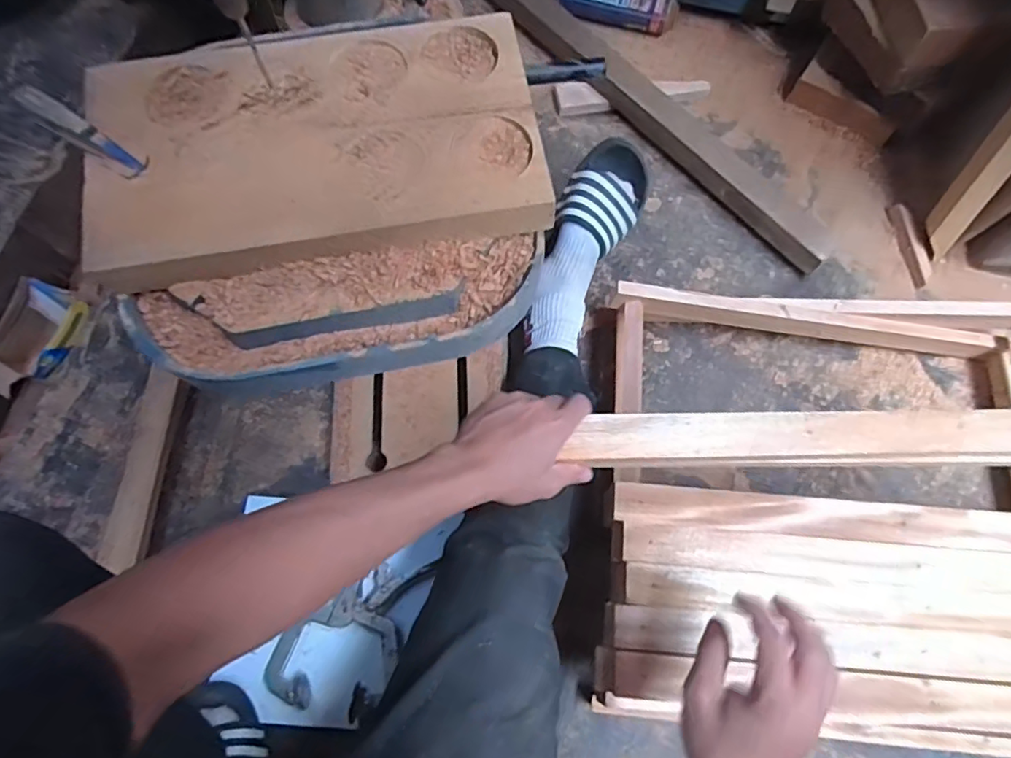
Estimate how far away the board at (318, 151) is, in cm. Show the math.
Opposite edges: (83, 181), (534, 112)
Real size ≈ 27.2 cm
Size in pixels = √((534 − 83)² + (181 − 112)²) = 456 px
Focal length ≈ 570 px
Depth = focal length × real size ÷ size in pixels = 570 × 27.2 ÷ 456 = 34.0 cm
